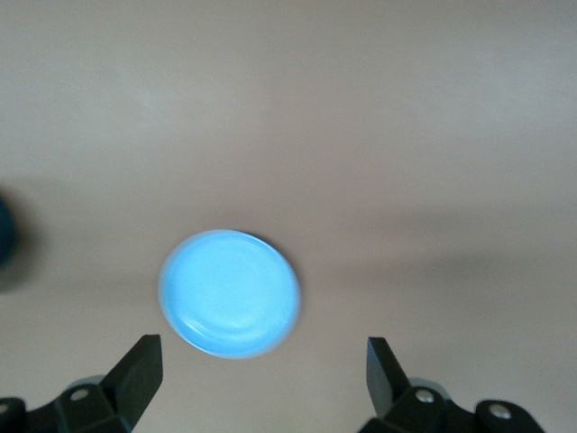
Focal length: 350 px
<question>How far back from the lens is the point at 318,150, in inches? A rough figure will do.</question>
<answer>19 inches</answer>
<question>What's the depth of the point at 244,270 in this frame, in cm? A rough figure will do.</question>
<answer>52 centimetres</answer>
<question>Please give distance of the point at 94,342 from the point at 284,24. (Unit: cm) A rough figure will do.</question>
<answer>56 centimetres</answer>
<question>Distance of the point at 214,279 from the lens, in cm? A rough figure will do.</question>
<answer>52 centimetres</answer>
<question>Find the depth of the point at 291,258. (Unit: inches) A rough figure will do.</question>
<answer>20 inches</answer>
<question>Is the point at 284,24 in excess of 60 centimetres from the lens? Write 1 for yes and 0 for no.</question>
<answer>0</answer>
